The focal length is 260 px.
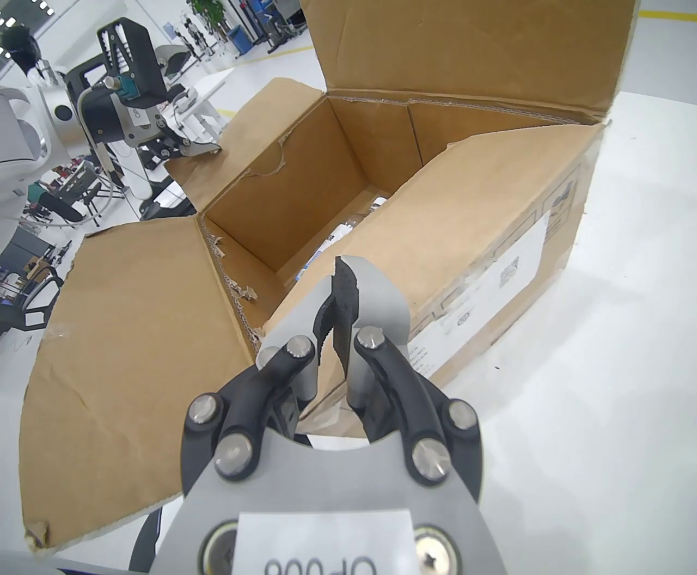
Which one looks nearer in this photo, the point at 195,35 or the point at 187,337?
the point at 187,337

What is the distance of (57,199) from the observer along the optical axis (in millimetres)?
3463

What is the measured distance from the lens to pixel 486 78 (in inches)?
6.44

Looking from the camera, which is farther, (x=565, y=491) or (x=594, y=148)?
(x=565, y=491)

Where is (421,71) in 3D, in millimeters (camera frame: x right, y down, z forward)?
(66, -169, 202)

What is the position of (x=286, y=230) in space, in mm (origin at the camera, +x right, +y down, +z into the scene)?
(-82, -76, 402)

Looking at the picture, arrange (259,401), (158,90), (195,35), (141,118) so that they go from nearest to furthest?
(259,401) < (158,90) < (141,118) < (195,35)

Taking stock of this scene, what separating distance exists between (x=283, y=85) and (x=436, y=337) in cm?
43.1

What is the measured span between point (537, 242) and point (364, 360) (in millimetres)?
146

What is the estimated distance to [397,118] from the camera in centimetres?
25.9

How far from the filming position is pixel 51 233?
389.4 centimetres

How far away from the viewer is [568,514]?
16.4 cm

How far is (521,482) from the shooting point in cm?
18.7

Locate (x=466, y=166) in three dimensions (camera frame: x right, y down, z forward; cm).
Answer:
(8.9, -8.0, 17.9)

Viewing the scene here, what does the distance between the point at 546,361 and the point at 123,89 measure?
44.8 cm

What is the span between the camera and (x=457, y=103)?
0.194 metres

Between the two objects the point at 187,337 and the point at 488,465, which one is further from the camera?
the point at 488,465

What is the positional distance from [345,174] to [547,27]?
0.991 feet

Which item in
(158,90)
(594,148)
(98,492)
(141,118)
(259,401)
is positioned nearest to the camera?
(259,401)

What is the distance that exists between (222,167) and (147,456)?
13.35 inches

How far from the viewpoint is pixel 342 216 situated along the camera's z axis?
1.408 feet

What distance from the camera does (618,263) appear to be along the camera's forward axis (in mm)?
221

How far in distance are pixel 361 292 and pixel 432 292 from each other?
0.187 feet
